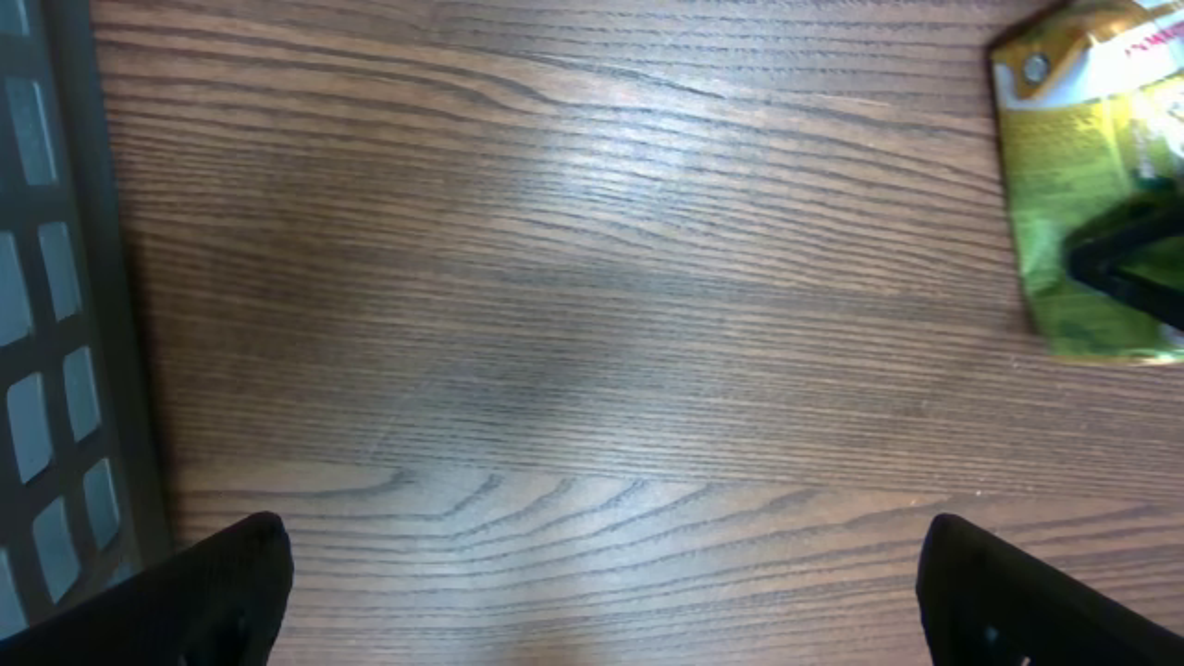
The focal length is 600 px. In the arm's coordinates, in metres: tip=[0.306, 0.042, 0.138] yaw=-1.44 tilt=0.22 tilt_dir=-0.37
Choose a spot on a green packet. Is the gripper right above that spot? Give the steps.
Green packet: pixel (1086, 67)
Spot straight below the gripper: (553, 322)
Offset right in the picture: about 0.186 m
Offset up in the picture: about 0.095 m
Picture right, in the arm's axes = (cos(yaw), sin(yaw)) = (cos(-1.44), sin(-1.44)) = (0.130, -0.991)
Picture up, in the arm's axes = (-sin(yaw), cos(yaw)) = (0.991, 0.130)
Move = offset right * picture right + offset up * picture up = 0.186 * (0.130, -0.991) + 0.095 * (0.991, 0.130) = (0.118, -0.172) m
Target = tip + move = (0.306, 0.042) + (0.118, -0.172) = (0.424, -0.130) m
Distance to move = sqrt(0.118^2 + (-0.172)^2) = 0.209 m
Lined up (within 0.02 m)? 0.209 >= 0.02, so no
